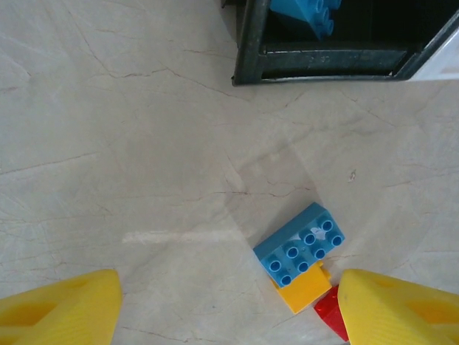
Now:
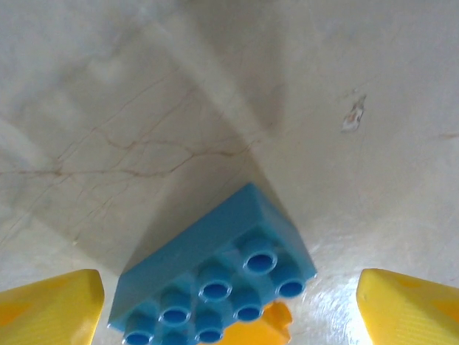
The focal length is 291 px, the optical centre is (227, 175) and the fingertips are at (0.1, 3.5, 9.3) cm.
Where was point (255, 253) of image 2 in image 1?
[325, 221]
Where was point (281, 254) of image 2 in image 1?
[333, 224]
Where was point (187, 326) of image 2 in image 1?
[296, 259]
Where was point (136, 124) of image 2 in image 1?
[278, 175]
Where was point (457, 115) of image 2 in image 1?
[388, 178]
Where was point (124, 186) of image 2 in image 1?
[268, 200]
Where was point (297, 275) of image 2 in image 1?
[339, 234]
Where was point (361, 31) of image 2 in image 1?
[352, 148]
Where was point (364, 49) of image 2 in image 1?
[353, 154]
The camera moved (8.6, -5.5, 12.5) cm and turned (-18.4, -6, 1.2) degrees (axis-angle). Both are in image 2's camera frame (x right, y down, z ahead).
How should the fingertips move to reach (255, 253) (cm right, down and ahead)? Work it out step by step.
Match in image 1: (325, 221)
Lens distortion: small
Without the rotation = (325, 221) rotated by (18.4, 6, -1.2) degrees = (361, 124)
Disparity in y = 124 - 253 = -129 px
Pixels from centre = 124 - 175 = -51 px
Depth = (focal length * move down - pixels from centre * move ahead) / disparity = (291 * (-5.5) - (-51) * 12.5) / (-129) = (-1600.5 - (-637.5)) / (-129) = -963 / (-129) = 7.5 cm
Right of the camera = (x - centre x) * depth / focal length = (255 - 227) * 7.5 / 291 = 0.7 cm
Down from the camera = (y - centre y) * depth / focal length = (253 - 175) * 7.5 / 291 = 2.0 cm
From the fingertips = (right, down, depth) - fingertips = (0.7, 2.0, 7.5) - (0.1, 3.5, 9.3) = (0.6, -1.5, -1.8) cm
Would the fingertips close on that exact spot? no
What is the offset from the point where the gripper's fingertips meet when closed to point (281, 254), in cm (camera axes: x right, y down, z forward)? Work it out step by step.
Match in image 1: (333, 224)
Lens distortion: small
Without the rotation = (333, 224) rotated by (18.4, 6, -1.2) degrees = (369, 127)
Disparity in y = 127 - 254 = -127 px
Pixels from centre = 127 - 175 = -48 px
Depth = (focal length * move down - pixels from centre * move ahead) / disparity = (291 * (-5.5) - (-48) * 12.5) / (-127) = (-1600.5 - (-600)) / (-127) = -1000.5 / (-127) = 7.9 cm
Right of the camera = (x - centre x) * depth / focal length = (281 - 227) * 7.9 / 291 = 1.5 cm
Down from the camera = (y - centre y) * depth / focal length = (254 - 175) * 7.9 / 291 = 2.1 cm
From the fingertips = (right, down, depth) - fingertips = (1.5, 2.1, 7.9) - (0.1, 3.5, 9.3) = (1.4, -1.4, -1.4) cm
Would the fingertips close on that exact spot? no
